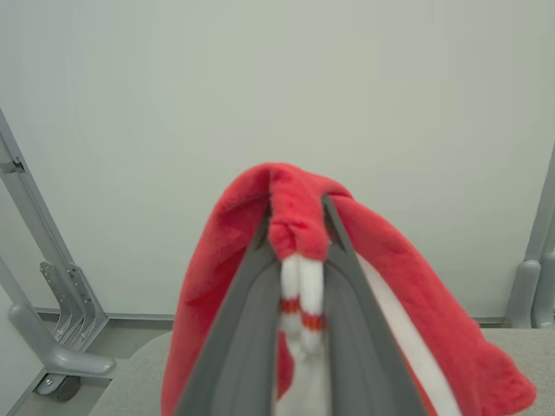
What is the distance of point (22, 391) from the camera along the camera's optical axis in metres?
0.670

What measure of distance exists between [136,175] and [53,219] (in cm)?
23.9

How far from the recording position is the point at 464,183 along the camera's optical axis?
532 millimetres

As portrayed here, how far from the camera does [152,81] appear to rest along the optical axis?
518 mm

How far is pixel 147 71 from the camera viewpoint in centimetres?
51.1

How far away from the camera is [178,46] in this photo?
1.586 feet

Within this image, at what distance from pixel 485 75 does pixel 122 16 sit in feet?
1.753

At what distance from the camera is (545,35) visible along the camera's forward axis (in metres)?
0.406

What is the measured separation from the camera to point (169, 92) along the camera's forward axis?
0.524 m

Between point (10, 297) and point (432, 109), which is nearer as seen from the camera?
point (432, 109)

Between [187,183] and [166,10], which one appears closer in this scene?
[166,10]

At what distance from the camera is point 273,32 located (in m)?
0.455

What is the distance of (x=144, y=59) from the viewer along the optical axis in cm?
50.1

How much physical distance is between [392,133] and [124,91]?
43.6 cm

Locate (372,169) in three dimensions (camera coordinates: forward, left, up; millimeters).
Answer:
(542, -158, 65)

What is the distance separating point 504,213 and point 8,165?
911 mm

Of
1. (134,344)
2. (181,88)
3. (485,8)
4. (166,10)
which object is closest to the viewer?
(485,8)

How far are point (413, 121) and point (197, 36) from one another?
34.7cm

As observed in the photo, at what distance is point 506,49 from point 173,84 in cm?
48.7

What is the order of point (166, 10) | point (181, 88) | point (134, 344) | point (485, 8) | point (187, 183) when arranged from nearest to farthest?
point (485, 8) < point (166, 10) < point (181, 88) < point (187, 183) < point (134, 344)

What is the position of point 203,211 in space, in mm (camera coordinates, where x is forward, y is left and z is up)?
(635, 139, -5)

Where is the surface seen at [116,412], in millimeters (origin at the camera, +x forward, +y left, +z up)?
(349, 161, -206)

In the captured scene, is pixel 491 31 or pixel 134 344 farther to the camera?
pixel 134 344
